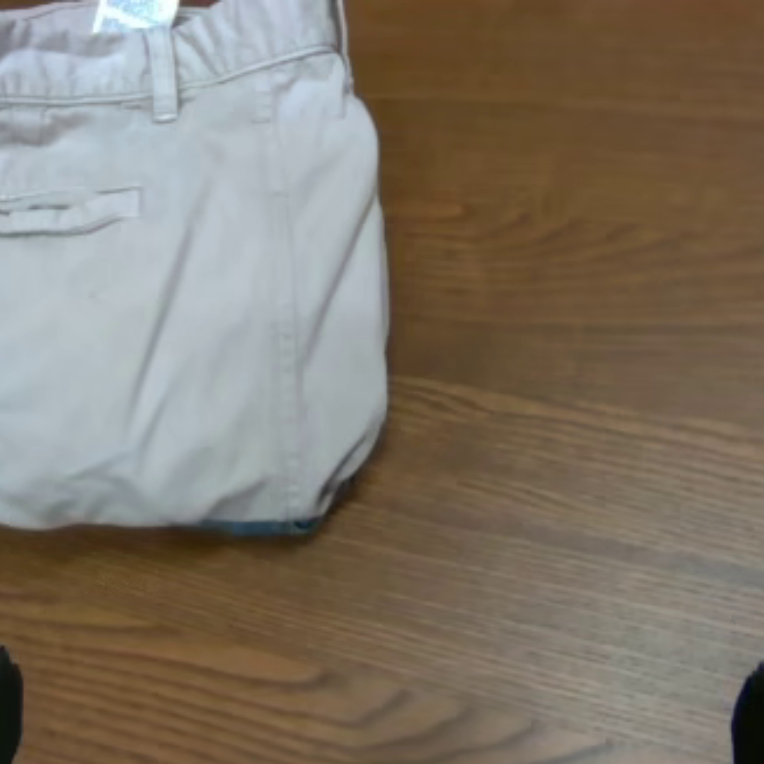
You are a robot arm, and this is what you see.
How far is the shorts seen at x=94, y=348 from my fingertips? Use millimeters.
264 mm.
